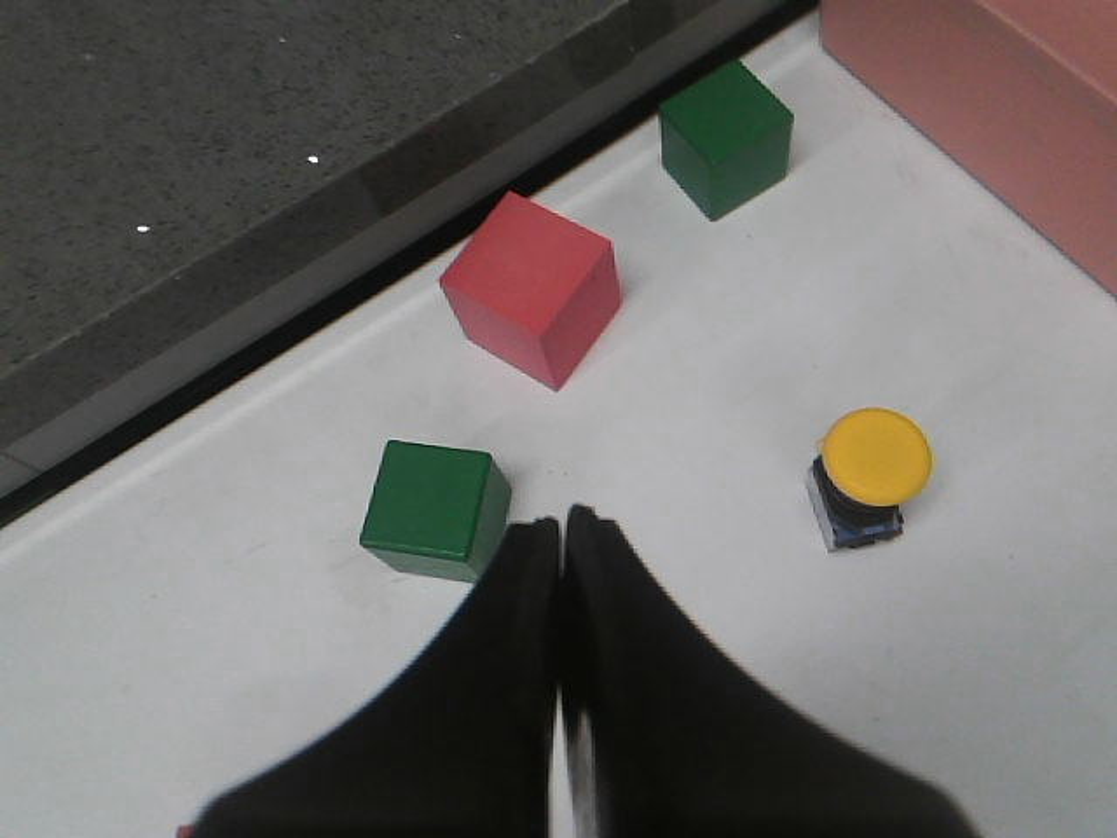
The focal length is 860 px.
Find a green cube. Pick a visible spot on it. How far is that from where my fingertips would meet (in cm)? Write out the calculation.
Where the fingertips would meet: at (556, 628), depth ≈ 11.6 cm
Green cube: at (723, 130), depth ≈ 41.5 cm
Forward = object depth − fingertip depth = 41.5 − 11.6 = 29.9 cm
Right of the fingertips ≈ 7.9 cm
Down from the fingertips ≈ -15.5 cm
Distance = √(forward² + right² + down²) = √(29.9² + 7.9² + (-15.5)²) = 34.6 cm
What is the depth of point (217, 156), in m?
0.392
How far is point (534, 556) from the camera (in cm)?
10.0
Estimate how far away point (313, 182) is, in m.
0.378
